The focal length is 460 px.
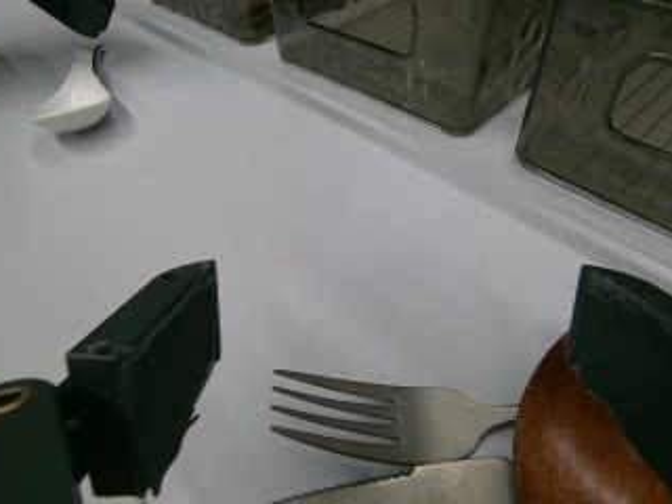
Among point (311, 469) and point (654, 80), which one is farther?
point (654, 80)

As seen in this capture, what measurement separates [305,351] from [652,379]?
10.5 centimetres

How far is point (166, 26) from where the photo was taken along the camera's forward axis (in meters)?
0.359

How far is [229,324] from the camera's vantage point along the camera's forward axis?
0.546ft

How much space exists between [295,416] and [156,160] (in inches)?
6.32

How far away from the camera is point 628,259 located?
0.170 m

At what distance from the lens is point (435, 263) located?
17.6cm

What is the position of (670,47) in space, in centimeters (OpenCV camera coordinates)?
(10.6, -6.5, 14.1)

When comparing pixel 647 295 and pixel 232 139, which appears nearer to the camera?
pixel 647 295

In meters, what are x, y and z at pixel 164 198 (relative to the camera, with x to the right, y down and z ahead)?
(-0.081, -0.025, 0.218)

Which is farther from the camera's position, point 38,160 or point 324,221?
point 38,160

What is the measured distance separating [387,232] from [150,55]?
24.2 centimetres

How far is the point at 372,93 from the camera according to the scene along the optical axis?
0.837ft

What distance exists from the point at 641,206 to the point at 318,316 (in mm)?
135

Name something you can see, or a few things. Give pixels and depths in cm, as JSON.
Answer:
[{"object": "smooth brown wooden spoon", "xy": [584, 450], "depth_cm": 10.6}, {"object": "brushed metal fork", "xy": [376, 414], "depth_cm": 13.8}]

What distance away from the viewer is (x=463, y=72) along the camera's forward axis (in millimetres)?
207

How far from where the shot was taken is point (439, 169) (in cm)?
21.4

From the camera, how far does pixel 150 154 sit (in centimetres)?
24.4
